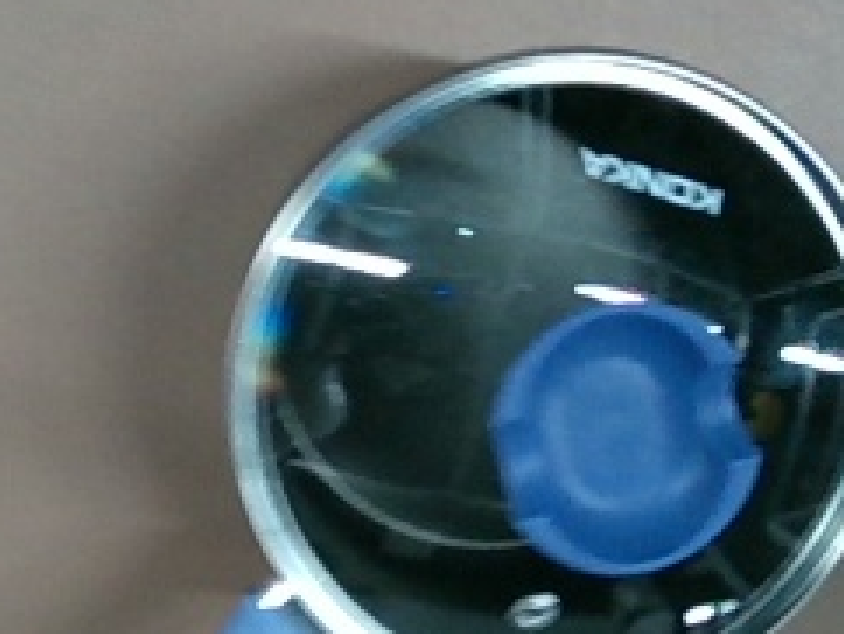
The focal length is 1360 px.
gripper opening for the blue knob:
5.4 centimetres
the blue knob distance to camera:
29.9 centimetres
